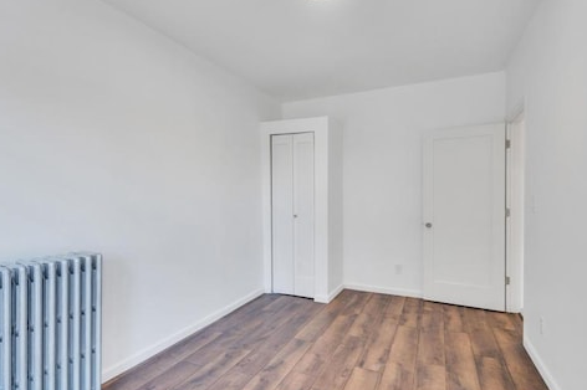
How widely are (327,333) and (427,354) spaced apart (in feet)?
2.75

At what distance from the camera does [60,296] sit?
1.65 metres

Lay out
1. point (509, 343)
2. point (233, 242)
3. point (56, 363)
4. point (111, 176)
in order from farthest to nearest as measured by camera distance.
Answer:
point (233, 242)
point (509, 343)
point (111, 176)
point (56, 363)

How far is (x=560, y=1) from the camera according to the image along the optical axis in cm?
189

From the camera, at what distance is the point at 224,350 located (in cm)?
262

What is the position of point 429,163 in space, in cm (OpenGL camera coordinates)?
(157, 37, -374)

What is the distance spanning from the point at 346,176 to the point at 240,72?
188 centimetres

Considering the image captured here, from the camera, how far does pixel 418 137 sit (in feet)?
12.7

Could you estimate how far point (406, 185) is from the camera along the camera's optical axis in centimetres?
395

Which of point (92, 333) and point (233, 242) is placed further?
point (233, 242)

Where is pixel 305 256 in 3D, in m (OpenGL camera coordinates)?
(0.14, -0.75, -3.90)

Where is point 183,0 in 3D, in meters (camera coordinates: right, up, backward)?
(-0.75, 1.32, -2.12)

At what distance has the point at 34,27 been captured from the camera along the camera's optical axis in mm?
1737

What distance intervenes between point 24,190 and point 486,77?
168 inches

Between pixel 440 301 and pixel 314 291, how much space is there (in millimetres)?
1454

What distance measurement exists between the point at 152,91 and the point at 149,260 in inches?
52.6

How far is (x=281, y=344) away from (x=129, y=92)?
2.36 metres

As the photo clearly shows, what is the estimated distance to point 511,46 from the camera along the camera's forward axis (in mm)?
2916

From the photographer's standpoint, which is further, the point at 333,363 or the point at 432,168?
the point at 432,168

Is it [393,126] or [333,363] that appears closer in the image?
[333,363]

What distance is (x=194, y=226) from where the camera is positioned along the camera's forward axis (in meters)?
2.93

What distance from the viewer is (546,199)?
2132 millimetres

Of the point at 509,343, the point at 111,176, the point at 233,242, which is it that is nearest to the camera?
the point at 111,176
